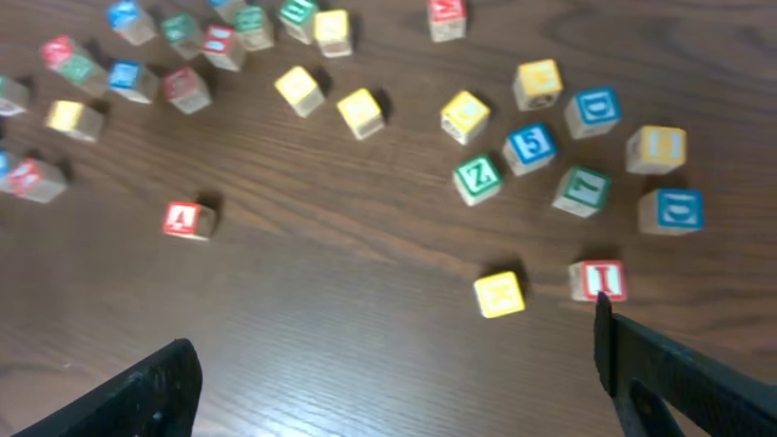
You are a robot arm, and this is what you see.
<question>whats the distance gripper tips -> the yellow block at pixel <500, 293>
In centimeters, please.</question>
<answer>23.5</answer>
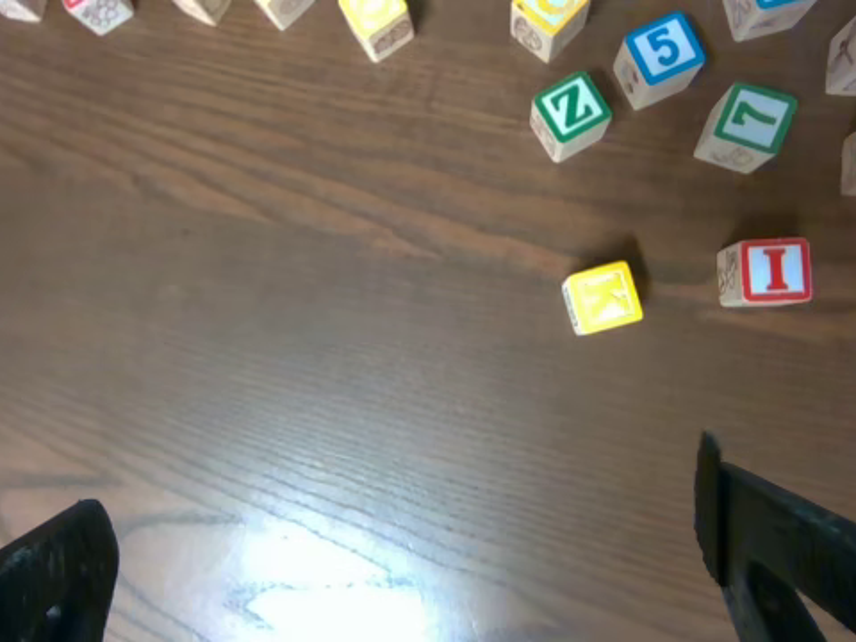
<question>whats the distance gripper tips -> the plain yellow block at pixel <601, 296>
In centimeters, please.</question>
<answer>22.4</answer>
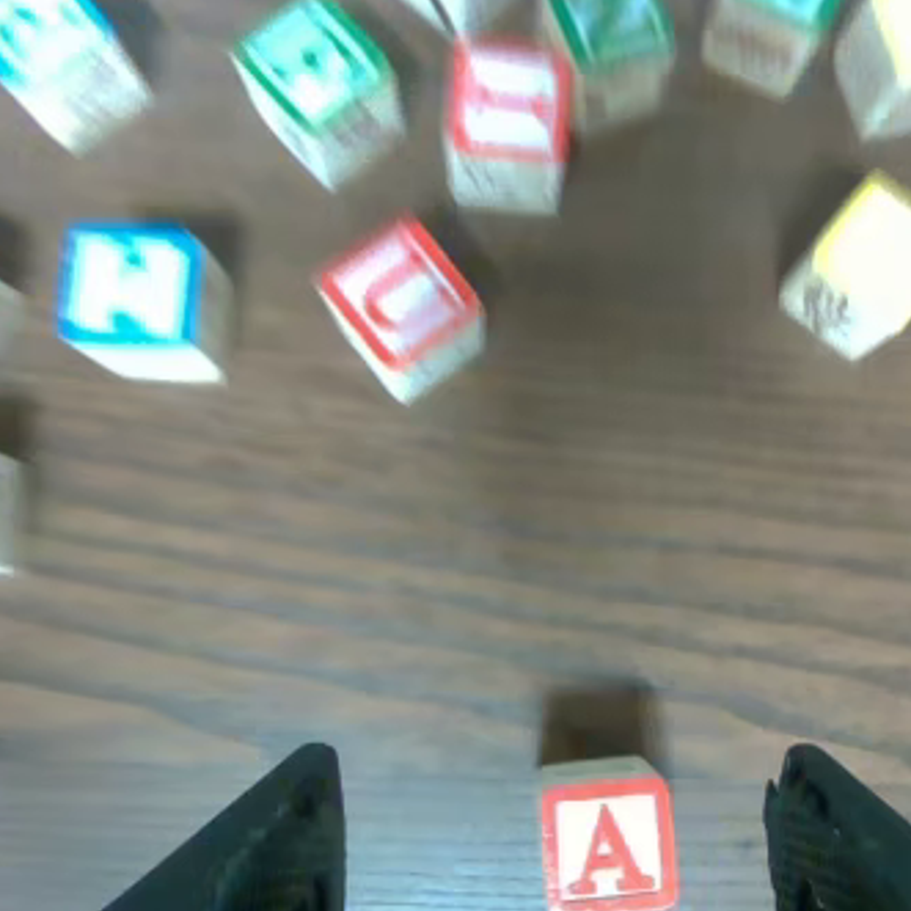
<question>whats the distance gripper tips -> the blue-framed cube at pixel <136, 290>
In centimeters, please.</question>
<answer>17.6</answer>
